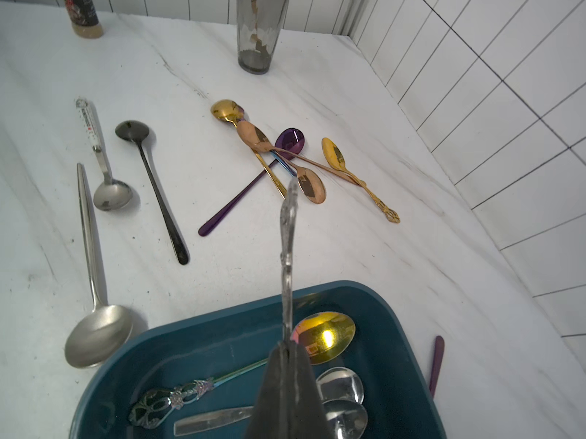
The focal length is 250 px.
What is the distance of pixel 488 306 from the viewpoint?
0.346 meters

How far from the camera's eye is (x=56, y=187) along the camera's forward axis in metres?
0.264

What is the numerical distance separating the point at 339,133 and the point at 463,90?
0.228 meters

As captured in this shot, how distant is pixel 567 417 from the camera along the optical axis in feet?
0.986

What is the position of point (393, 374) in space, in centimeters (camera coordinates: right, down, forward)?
(9.2, 13.3, 22.9)

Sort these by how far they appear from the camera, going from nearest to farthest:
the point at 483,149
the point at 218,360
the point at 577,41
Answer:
the point at 218,360 < the point at 577,41 < the point at 483,149

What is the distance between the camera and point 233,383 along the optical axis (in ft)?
0.728

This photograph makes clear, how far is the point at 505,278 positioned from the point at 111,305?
1.687 feet

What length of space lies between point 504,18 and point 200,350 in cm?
58.4

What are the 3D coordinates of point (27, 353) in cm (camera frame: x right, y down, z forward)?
(-21.9, 10.3, 19.7)

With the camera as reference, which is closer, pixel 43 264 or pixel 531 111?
pixel 43 264

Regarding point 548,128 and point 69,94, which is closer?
point 69,94

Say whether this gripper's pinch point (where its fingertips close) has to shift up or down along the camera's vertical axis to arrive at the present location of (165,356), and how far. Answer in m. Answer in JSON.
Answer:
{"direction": "down", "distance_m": 0.061}

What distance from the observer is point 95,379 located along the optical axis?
0.496 feet

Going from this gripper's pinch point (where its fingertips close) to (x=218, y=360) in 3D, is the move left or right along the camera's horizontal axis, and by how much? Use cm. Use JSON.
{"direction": "left", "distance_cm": 6.8}

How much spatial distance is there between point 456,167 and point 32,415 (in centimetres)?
62.5

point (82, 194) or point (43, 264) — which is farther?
point (82, 194)

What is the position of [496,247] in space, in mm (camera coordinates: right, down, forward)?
(348, 45, 429)

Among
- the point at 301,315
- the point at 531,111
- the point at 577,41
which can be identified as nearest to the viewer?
the point at 301,315

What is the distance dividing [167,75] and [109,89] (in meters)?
0.086

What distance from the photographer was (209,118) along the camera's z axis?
372 millimetres

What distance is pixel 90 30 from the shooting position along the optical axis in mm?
379

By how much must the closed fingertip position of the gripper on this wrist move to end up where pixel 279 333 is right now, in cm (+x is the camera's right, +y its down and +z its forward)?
(-1.3, 5.8, 15.6)

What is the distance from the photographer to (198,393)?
210mm

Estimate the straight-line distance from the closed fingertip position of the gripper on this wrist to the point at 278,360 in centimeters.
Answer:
1.5

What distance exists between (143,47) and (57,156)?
23.9cm

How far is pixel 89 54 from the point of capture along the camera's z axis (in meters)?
0.367
